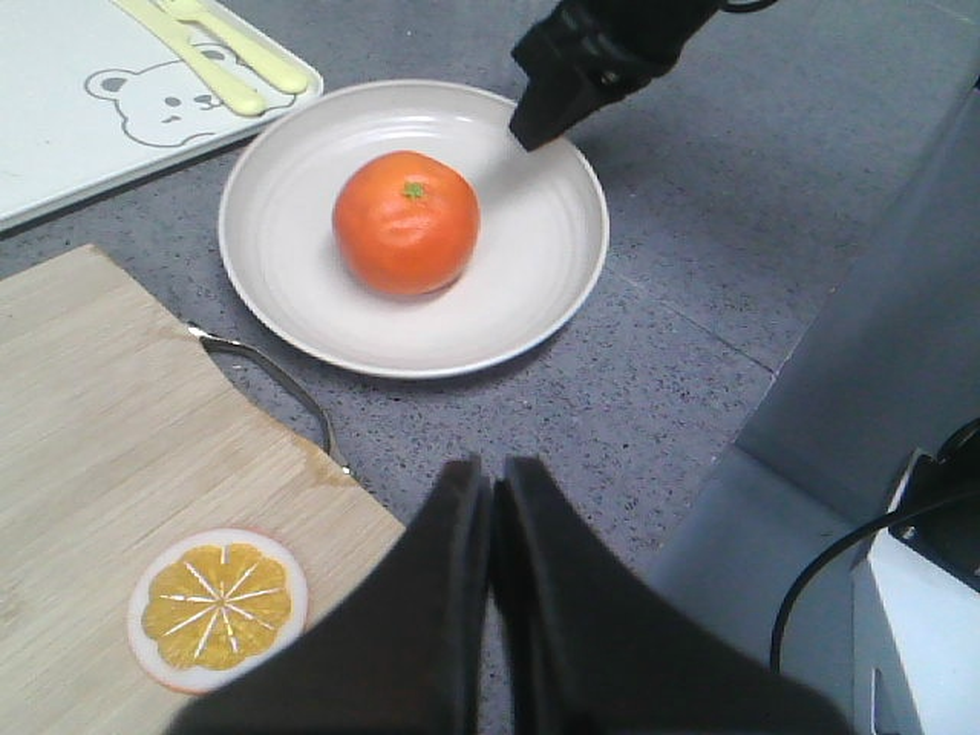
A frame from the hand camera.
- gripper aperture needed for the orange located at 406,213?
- About 0.071 m.
